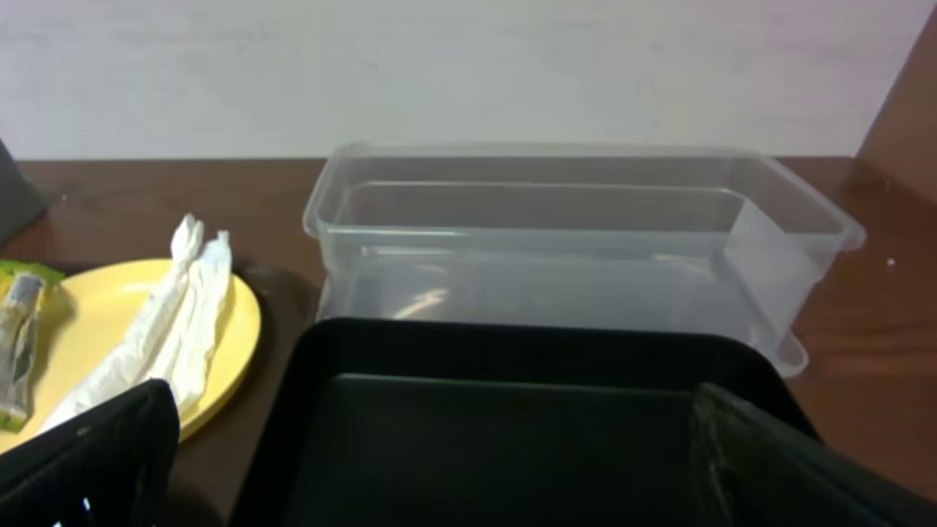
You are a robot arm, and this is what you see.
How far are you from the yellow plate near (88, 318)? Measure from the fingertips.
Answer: Approximately 0.364 m.
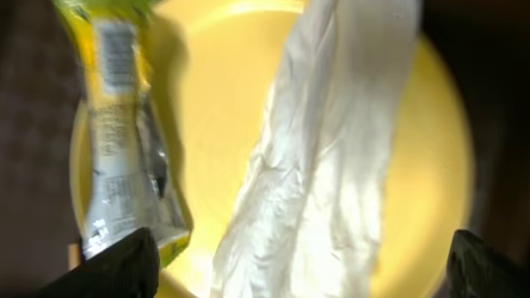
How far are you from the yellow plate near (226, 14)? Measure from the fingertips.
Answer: Approximately 0.140 m.
